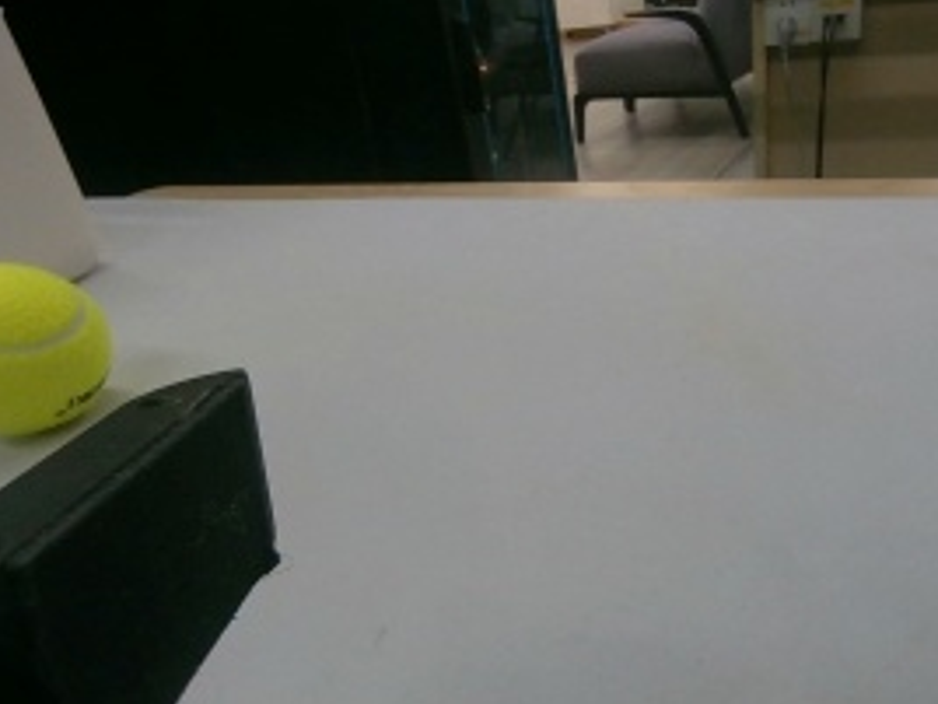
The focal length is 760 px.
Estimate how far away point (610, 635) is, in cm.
17.9
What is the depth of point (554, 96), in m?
2.098
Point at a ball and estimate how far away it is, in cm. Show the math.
Location: (1, 330)
Opposite edges: (5, 264), (5, 436)
Apparent size = 436 - 264 = 172 px
Actual size: about 6.4 cm
Depth = focal length * actual size / apparent size = 760 * 6.4 / 172 = 28.3 cm
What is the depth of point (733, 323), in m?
0.305
